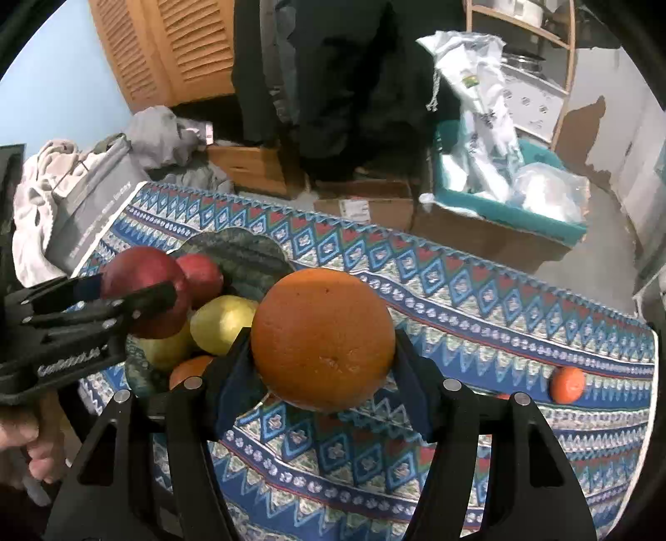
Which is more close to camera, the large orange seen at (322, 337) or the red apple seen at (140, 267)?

large orange

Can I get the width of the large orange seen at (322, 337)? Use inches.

2

